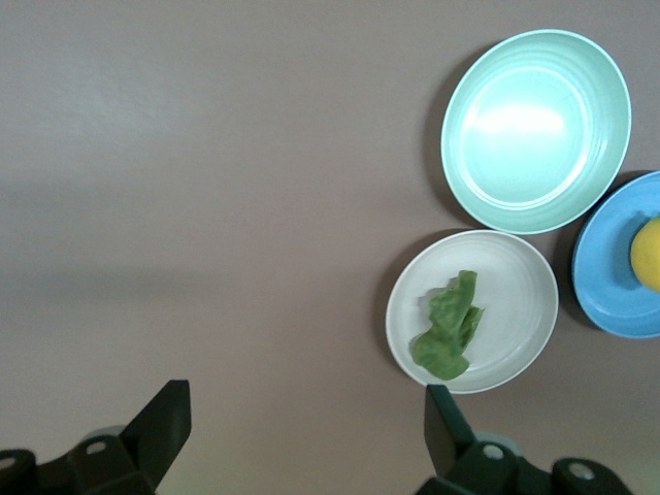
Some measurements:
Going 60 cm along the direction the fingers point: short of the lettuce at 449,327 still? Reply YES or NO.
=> NO
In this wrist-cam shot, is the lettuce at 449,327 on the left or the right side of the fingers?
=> I'd say right.
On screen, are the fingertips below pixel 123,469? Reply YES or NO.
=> NO.
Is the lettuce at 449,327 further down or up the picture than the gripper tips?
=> In the picture, the lettuce at 449,327 appears further up.
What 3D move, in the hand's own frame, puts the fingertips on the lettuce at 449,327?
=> Move the gripper 13.4 cm to the right, 4.2 cm down and 26.2 cm forward.
